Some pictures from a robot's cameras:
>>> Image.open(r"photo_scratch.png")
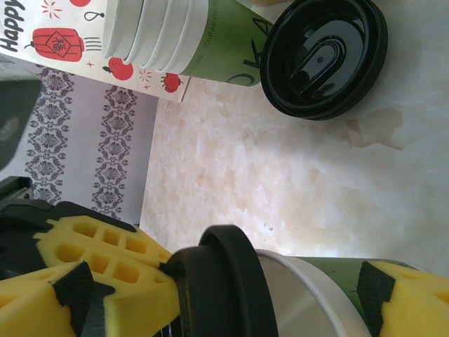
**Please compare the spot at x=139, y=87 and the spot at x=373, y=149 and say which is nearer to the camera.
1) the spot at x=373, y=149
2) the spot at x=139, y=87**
1

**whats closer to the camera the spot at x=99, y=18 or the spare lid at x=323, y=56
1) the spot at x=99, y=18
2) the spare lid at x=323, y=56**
2

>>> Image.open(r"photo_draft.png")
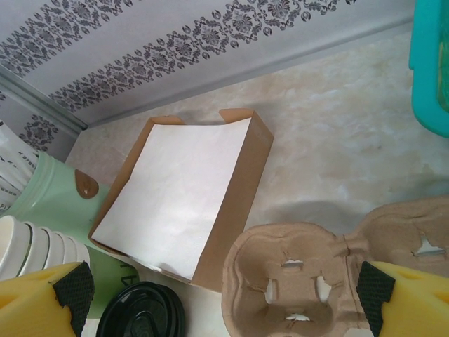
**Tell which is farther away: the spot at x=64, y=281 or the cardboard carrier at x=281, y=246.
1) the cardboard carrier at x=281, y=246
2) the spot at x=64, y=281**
1

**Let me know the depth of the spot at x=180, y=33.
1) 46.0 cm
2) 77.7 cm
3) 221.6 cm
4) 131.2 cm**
1

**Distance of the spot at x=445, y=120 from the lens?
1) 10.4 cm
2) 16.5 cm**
2

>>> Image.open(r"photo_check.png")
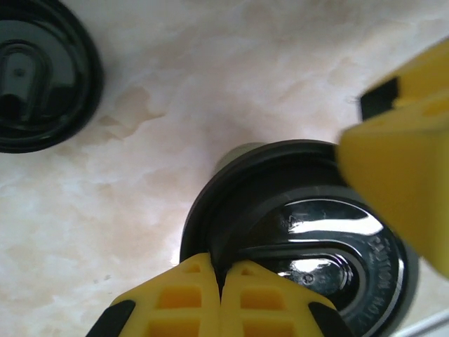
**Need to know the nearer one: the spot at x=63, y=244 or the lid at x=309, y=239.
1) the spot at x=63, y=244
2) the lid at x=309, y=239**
2

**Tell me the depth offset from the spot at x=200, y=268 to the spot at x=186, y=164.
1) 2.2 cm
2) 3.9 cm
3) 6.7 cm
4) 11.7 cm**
4

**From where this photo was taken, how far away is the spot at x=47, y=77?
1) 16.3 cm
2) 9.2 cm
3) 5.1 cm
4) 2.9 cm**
1

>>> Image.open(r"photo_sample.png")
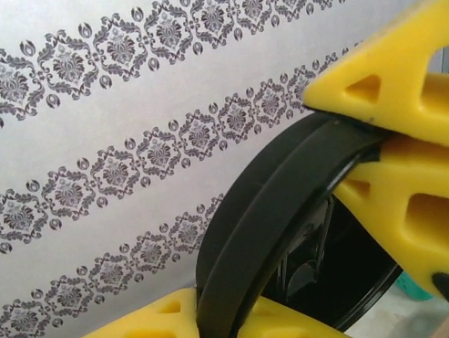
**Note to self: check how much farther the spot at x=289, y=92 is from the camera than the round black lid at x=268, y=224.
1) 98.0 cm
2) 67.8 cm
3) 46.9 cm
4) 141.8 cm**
3

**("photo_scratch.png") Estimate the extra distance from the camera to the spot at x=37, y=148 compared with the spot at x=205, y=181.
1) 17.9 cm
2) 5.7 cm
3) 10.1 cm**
1

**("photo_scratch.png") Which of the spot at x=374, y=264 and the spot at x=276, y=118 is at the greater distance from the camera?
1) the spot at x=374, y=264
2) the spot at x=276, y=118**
2

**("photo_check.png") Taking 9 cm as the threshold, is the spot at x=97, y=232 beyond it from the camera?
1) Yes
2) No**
1

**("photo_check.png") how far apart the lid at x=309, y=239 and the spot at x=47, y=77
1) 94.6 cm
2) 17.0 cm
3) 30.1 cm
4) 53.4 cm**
2

